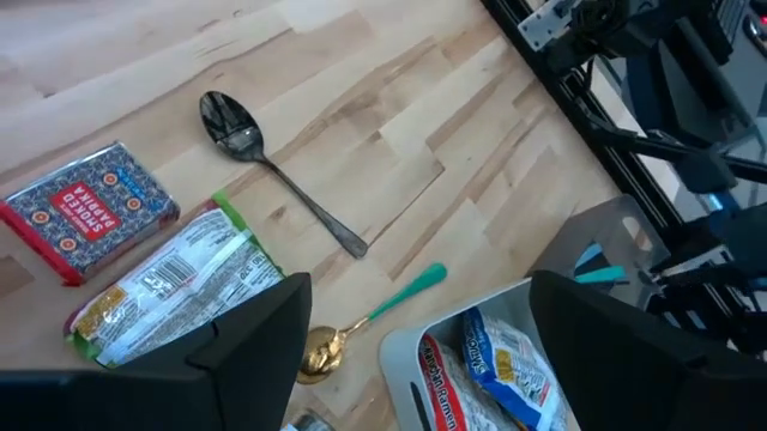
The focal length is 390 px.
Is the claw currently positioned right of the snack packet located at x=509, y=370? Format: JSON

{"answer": false}

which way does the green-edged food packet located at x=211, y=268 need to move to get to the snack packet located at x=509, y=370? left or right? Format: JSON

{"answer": "right"}

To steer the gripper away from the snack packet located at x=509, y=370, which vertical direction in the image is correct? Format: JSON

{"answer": "up"}

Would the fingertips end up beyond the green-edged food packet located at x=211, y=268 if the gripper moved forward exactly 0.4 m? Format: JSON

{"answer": true}

